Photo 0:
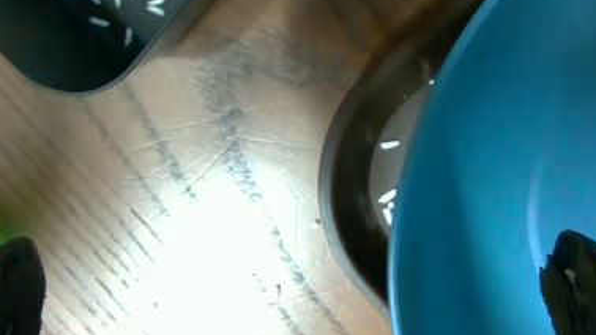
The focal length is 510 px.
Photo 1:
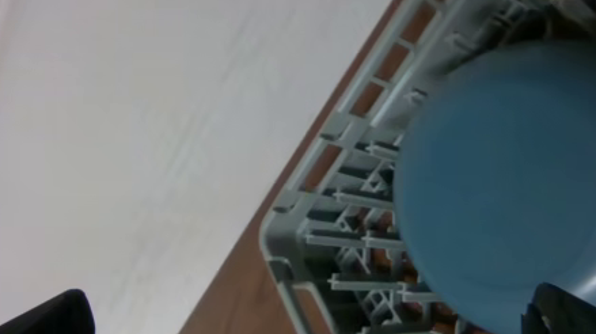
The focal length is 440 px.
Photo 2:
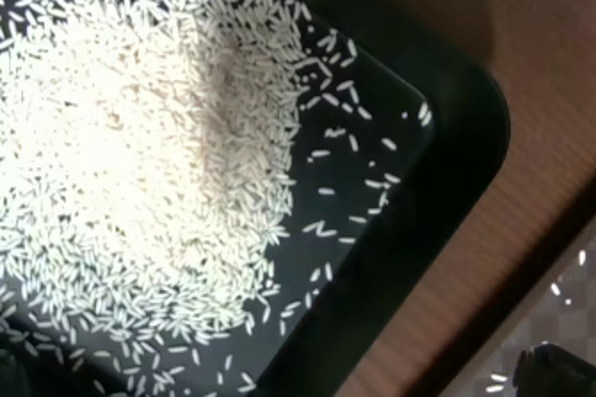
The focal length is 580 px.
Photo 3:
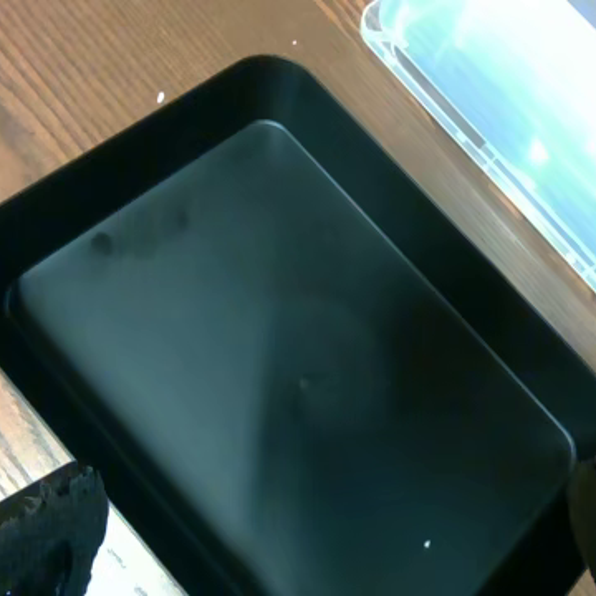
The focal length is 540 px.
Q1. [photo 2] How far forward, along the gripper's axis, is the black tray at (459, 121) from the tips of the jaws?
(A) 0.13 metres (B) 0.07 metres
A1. A

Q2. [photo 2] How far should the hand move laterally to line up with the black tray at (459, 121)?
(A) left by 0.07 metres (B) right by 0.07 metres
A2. B

